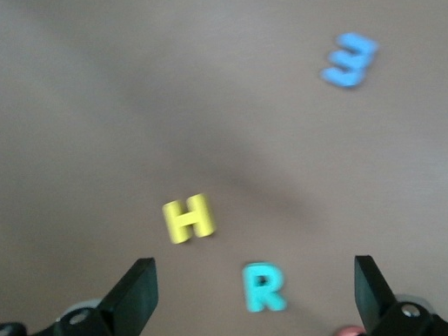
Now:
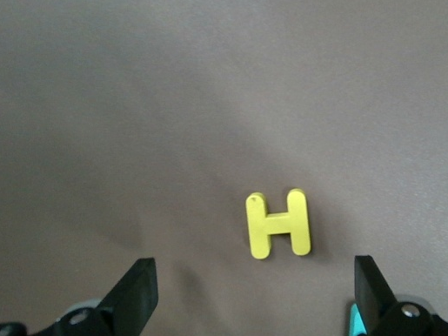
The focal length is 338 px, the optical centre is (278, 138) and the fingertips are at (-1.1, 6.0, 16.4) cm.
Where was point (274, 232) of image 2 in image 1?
[185, 224]
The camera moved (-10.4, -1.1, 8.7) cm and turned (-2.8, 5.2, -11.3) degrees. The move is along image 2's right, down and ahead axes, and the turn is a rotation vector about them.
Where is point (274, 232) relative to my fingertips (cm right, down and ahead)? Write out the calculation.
Same point in image 1: (185, 224)
Lens distortion: small
Without the rotation = (185, 224) rotated by (2.8, -5.2, 11.3) degrees = (138, 186)
Disparity in x = 138 − 274 = -136 px
Pixels from centre = 138 − 278 = -140 px
Depth = (focal length × move right − pixels from centre × move ahead) / disparity = (338 × (-10.4) − (-140) × 8.7) / (-136) = (-3515.2 − (-1218)) / (-136) = -2297.2 / (-136) = 16.9 cm
Right of the camera = (x − centre x) × depth / focal length = (274 − 278) × 16.9 / 338 = -0.2 cm
Down from the camera = (y − centre y) × depth / focal length = (232 − 138) × 16.9 / 338 = 4.7 cm
From the fingertips = (right, down, depth) − fingertips = (-0.2, 4.7, 16.9) − (-1.1, 6.0, 16.4) = (0.9, -1.3, 0.5) cm
Between the fingers? maybe
